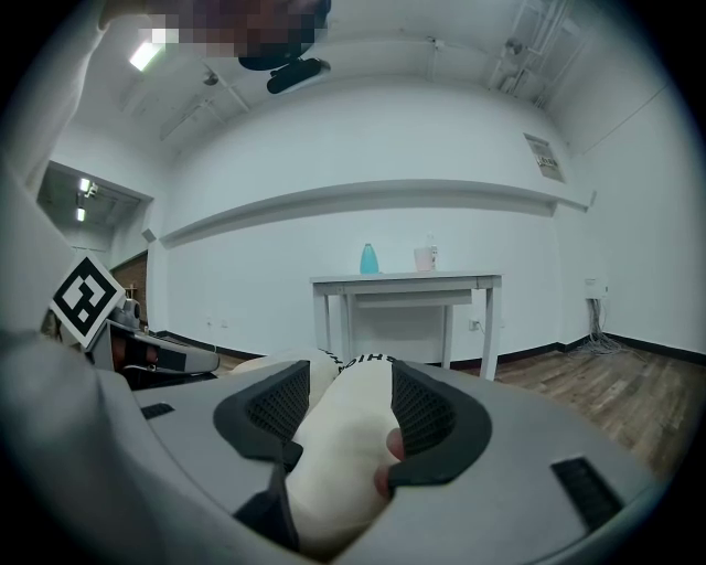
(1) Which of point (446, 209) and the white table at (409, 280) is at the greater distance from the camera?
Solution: Point (446, 209).
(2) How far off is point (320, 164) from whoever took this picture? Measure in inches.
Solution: 46.6 inches.
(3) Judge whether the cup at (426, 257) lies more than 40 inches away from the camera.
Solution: No.
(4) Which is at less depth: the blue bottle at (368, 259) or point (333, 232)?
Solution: The blue bottle at (368, 259).
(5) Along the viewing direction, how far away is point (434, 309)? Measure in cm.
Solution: 110.8 centimeters.
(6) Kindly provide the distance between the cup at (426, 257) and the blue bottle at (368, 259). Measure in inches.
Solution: 9.2 inches.
